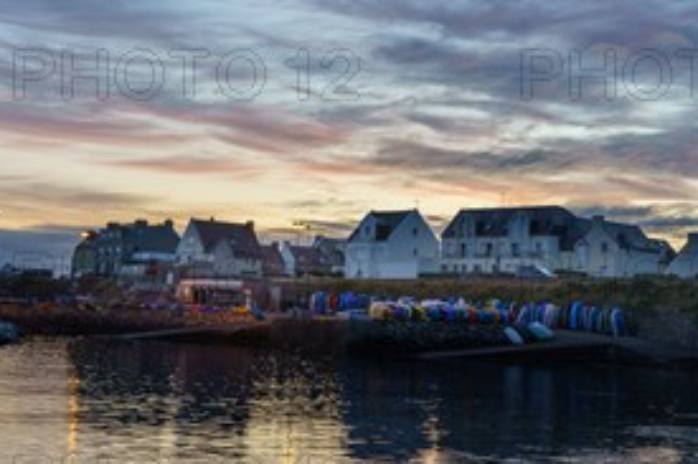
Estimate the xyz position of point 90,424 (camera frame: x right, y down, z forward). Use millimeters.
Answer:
(-9865, 7330, 45368)

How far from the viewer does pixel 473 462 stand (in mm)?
38587

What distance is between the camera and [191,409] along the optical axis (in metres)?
53.2

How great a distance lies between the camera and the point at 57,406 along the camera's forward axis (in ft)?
170

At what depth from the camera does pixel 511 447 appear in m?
42.9

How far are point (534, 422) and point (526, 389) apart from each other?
725 inches

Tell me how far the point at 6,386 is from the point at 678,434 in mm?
34048

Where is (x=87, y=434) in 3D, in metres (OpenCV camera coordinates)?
(-9.27, 7.18, 42.26)

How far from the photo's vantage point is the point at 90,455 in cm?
3702

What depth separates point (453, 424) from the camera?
1963 inches

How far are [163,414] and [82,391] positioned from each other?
34.8 ft

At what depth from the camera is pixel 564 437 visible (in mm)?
46798

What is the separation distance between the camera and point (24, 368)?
3008 inches

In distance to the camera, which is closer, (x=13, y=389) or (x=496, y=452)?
(x=496, y=452)

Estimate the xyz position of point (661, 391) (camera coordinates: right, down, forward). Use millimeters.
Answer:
(17704, 9043, 70412)

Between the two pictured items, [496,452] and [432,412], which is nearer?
[496,452]

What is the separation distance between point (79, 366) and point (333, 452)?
4289 cm

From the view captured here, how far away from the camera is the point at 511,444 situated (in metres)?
43.6

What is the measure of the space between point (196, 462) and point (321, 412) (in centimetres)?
1805

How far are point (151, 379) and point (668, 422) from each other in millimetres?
30463
